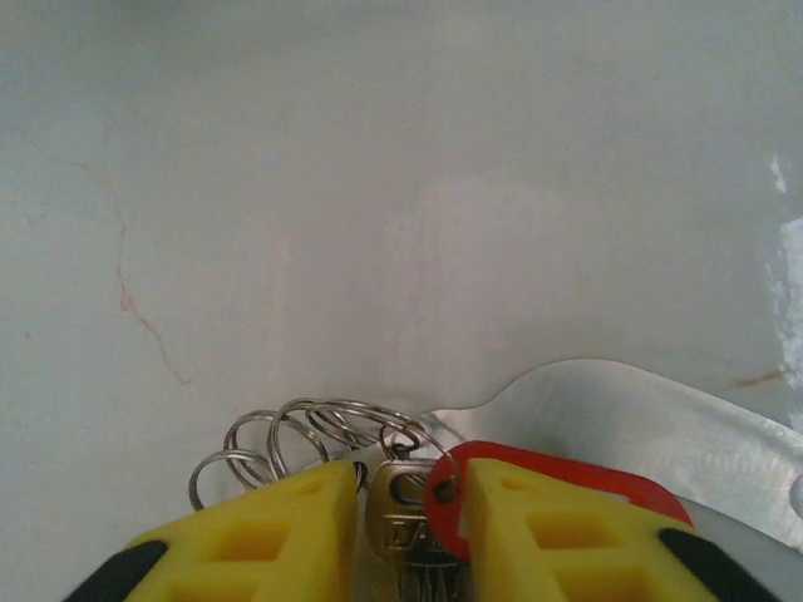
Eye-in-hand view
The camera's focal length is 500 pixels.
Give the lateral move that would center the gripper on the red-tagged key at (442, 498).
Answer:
0.006 m right
